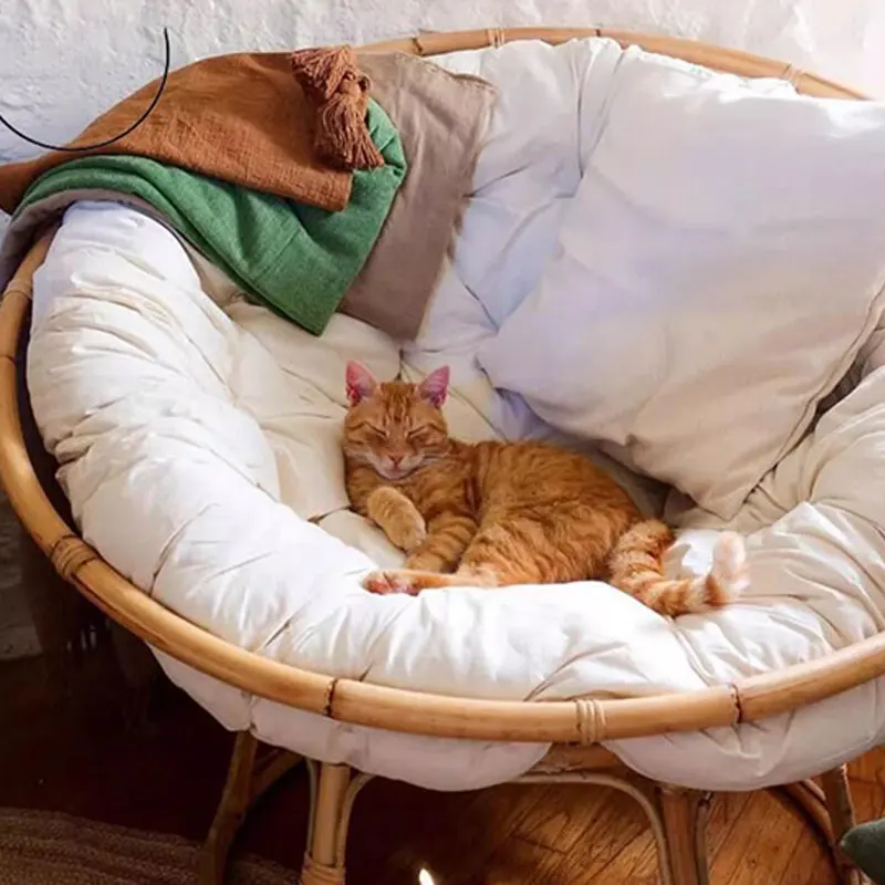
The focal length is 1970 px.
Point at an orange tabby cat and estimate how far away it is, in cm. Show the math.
Location: (502, 509)
Edge pixels: (343, 446), (735, 595)
Size in pixels = √((735 − 343)² + (595 − 446)²) = 419 px
Actual size ≈ 50.0 cm
Distance from the camera = focal length × actual size / size in pixels = 1970 × 50.0 / 419 = 235.1 cm
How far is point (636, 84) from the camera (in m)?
2.522
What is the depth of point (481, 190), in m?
2.607
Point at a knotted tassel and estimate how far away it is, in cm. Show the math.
Location: (337, 106)
Edge pixels: (319, 49), (357, 168)
Size in pixels = √((357 − 319)² + (168 − 49)²) = 125 px
Actual size ≈ 15.7 cm
Distance from the camera = focal length × actual size / size in pixels = 1970 × 15.7 / 125 = 247.4 cm
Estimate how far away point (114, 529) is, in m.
2.035
